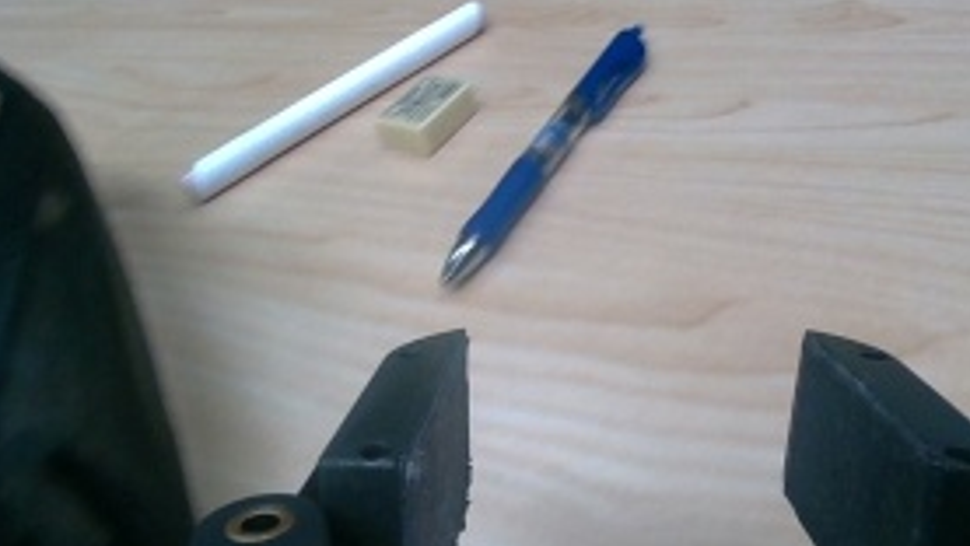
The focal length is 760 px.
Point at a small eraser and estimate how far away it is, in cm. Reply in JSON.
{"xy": [428, 110], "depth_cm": 27.2}
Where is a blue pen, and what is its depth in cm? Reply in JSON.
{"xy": [551, 148], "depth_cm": 25.2}
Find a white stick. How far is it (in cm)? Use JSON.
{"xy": [337, 99], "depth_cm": 29.8}
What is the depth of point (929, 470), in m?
0.071
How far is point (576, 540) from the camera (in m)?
0.169
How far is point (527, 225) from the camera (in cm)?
24.1
